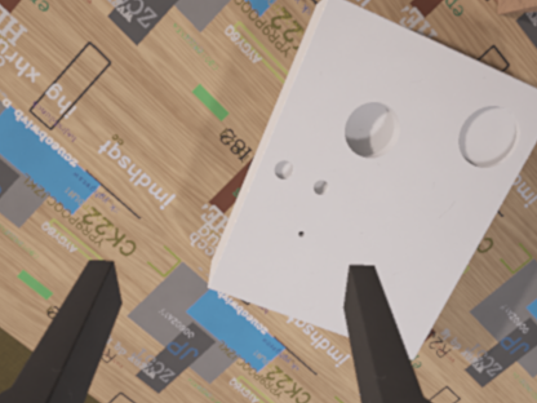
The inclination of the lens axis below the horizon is 74 degrees.
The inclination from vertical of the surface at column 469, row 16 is 90 degrees.
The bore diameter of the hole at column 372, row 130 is 4 cm.
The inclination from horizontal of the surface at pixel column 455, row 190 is 0 degrees.
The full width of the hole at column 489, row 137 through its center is 4 cm.
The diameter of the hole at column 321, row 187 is 1 cm.
